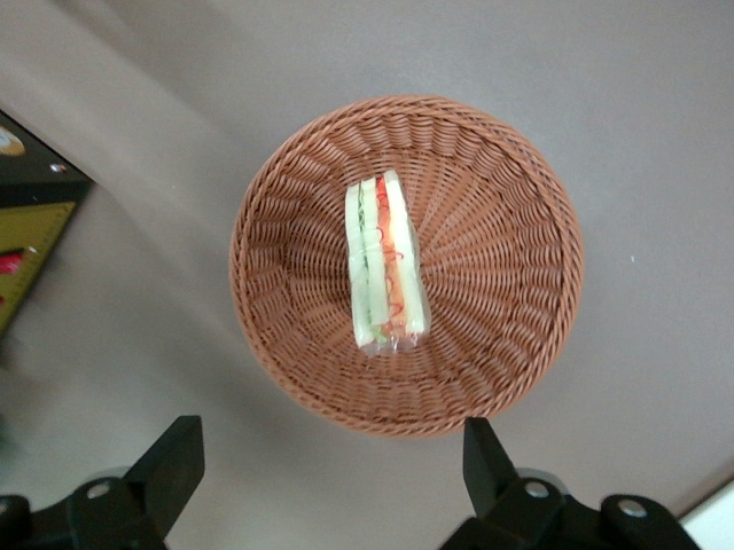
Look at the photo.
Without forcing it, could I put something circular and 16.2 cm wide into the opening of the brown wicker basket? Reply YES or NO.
YES.

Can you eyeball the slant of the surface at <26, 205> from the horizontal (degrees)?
90°.

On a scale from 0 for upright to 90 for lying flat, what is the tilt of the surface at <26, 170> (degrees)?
0°.

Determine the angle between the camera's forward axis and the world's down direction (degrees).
15°.

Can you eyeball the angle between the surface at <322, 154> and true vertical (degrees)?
30°.

